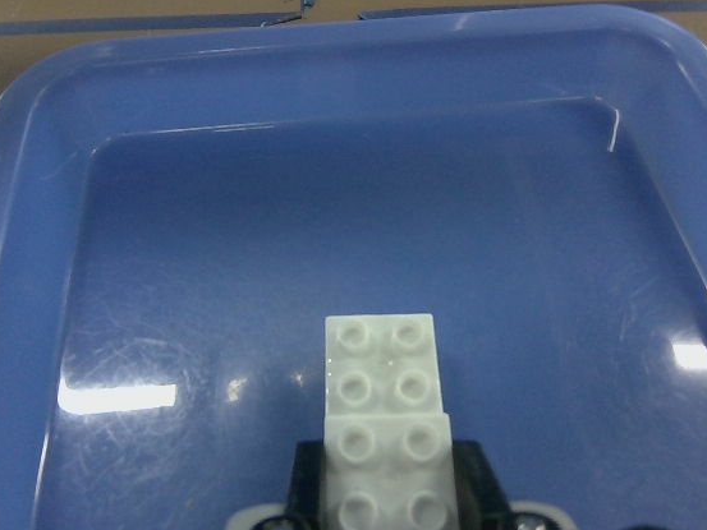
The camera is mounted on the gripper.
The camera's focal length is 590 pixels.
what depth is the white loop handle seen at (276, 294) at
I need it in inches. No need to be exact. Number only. not in view
Is a blue tray visible? yes
What's the distance from my viewpoint to the white blocks seen at (389, 450) in inches? No need to be exact. Number only. 6
